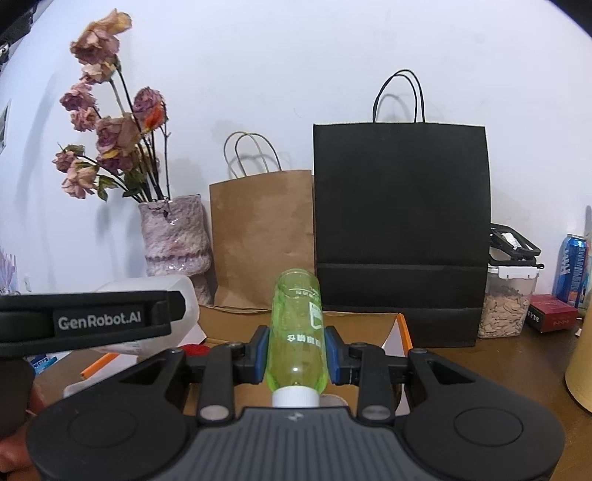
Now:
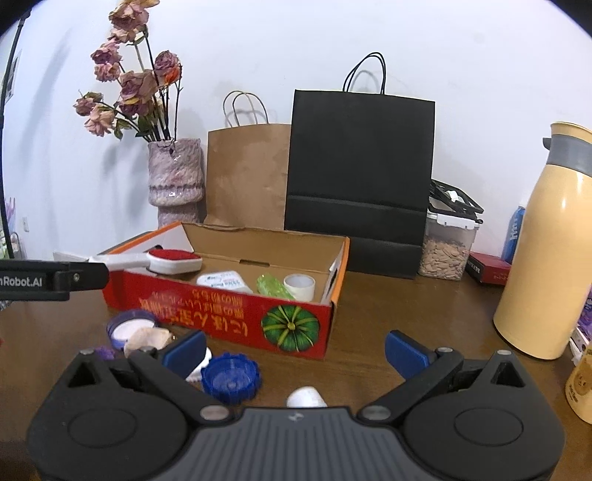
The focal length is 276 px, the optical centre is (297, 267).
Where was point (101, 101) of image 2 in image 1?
[83, 154]
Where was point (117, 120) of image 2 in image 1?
[100, 178]
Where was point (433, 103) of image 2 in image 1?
[483, 128]
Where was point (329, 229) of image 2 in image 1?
[374, 302]
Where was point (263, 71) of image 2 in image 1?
[267, 105]
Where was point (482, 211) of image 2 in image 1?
[539, 252]
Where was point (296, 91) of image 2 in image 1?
[315, 127]
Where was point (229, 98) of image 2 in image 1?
[230, 141]
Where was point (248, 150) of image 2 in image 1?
[261, 206]
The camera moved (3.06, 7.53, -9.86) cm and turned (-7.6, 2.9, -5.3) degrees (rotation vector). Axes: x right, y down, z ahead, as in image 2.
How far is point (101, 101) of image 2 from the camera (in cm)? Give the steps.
Match in image 1: (83, 154)
Lens distortion: too large to triangulate
Depth by eye ~ 47.8 cm
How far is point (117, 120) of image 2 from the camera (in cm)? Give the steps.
Match in image 1: (100, 178)
Lens distortion: too large to triangulate
Depth by eye ~ 45.9 cm
